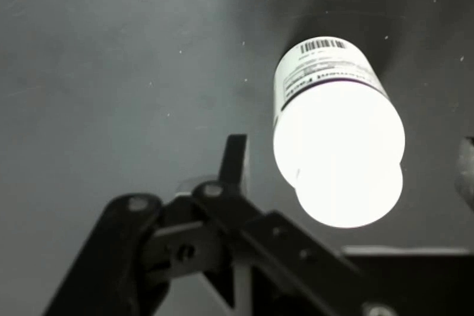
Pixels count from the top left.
- Which side of the image centre has room free of the black-striped barcode, left or right?
- left
- Turn the image a quarter turn counterclockwise. Which of the white bottle at (338, 126) or the black-striped barcode would then be further left?
- the black-striped barcode
